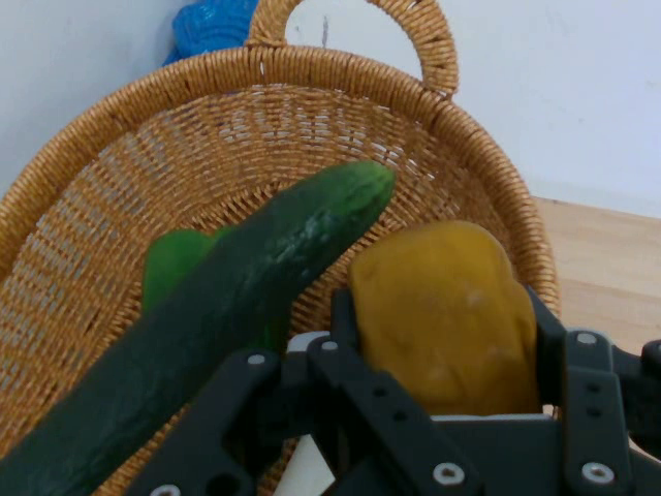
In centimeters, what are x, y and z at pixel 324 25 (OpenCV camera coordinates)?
(-0.4, -15.5, 43.7)

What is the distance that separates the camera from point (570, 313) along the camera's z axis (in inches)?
12.59

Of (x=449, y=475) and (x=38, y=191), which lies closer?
(x=449, y=475)

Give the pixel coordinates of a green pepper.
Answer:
[170,264]

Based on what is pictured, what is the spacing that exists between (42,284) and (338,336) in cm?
23.0

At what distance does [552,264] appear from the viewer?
26.2cm

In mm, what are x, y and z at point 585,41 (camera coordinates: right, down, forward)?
(159, -129, 396)

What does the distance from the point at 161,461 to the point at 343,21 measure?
38.7 centimetres

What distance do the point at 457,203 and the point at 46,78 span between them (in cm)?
26.1

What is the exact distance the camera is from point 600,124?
372 mm

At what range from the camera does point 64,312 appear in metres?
0.334

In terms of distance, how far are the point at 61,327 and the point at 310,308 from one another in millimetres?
131

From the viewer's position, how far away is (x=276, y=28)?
1.136 feet

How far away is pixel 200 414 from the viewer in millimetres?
119

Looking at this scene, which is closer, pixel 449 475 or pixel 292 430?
pixel 449 475

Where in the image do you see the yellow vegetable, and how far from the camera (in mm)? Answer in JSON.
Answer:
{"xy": [439, 311], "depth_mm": 154}

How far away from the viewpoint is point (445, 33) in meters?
0.309

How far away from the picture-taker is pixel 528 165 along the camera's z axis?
0.369 m

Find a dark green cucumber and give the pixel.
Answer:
(239, 311)

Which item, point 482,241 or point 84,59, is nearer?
point 482,241
